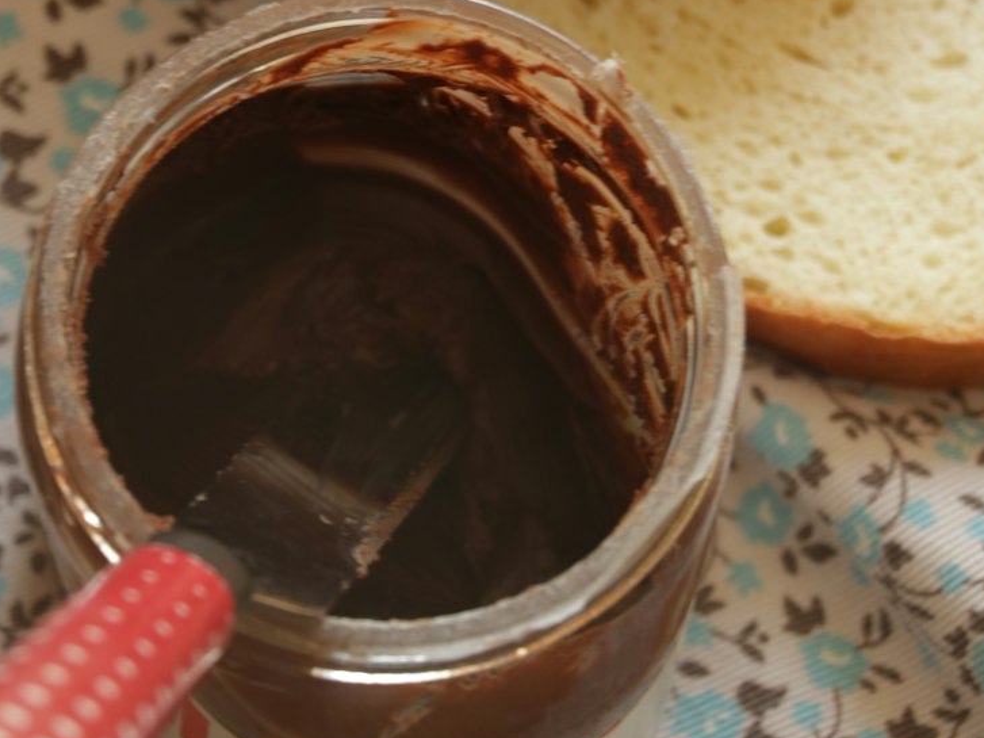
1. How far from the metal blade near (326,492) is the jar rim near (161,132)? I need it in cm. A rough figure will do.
Around 5 centimeters.
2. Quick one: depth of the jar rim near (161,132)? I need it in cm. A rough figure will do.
Close to 33 centimeters.
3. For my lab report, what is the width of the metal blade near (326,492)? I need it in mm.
I'd estimate 18 millimeters.
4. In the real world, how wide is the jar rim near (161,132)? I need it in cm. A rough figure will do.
Approximately 7 centimeters.
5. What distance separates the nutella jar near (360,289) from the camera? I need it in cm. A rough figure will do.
Looks like 35 centimeters.
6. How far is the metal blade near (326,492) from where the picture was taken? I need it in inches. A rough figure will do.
Its depth is about 13 inches.
